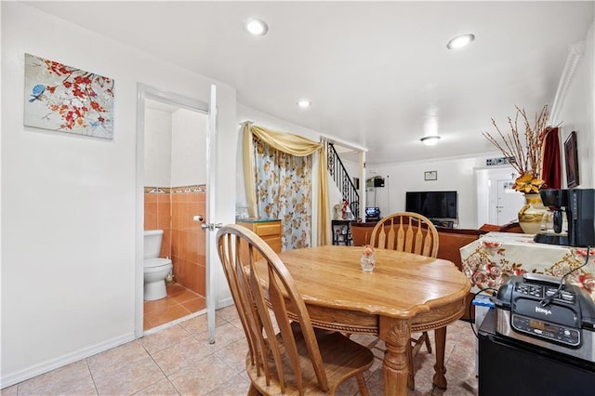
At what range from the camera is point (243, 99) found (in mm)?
2994

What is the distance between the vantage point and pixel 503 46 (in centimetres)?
195

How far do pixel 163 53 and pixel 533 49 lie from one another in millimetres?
2937

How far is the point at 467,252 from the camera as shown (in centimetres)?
151

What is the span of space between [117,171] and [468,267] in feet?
8.06

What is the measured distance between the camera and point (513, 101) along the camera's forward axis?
10.0 feet

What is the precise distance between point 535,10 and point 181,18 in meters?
2.25

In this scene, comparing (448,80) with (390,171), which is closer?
(448,80)

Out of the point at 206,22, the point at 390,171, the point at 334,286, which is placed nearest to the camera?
the point at 334,286

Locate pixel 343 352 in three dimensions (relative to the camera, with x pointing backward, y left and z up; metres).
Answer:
(-1.07, -0.19, -0.65)

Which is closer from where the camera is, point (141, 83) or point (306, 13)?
point (306, 13)

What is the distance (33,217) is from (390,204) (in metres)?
7.59

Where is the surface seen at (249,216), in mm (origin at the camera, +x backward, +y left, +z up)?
(-3207, 601, -227)

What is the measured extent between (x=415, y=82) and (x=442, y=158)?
497cm

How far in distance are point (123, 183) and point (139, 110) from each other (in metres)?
0.60

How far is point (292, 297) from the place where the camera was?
73 centimetres

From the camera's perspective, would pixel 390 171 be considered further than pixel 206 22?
Yes

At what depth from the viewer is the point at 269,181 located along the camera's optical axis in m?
3.63

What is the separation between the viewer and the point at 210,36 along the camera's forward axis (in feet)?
6.09

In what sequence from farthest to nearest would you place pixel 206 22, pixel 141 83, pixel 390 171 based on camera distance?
pixel 390 171 → pixel 141 83 → pixel 206 22

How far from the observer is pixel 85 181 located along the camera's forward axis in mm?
1761

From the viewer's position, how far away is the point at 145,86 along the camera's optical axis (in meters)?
2.05

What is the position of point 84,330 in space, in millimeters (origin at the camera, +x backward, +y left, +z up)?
(-1748, 1459, -906)
